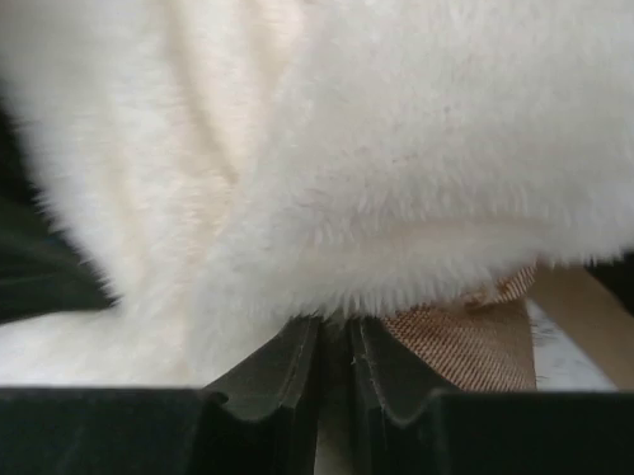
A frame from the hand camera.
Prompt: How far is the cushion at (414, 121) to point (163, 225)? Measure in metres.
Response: approx 0.090 metres

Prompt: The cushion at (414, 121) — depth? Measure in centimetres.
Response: The camera is 12.2 centimetres from the cushion at (414, 121).

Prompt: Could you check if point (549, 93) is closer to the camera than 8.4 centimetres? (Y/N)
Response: N

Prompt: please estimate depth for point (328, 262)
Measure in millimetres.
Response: That's 123 millimetres.

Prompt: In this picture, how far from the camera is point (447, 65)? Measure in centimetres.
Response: Somewhere near 12.2 centimetres.

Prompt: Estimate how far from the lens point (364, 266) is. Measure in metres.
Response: Estimated at 0.122 metres.

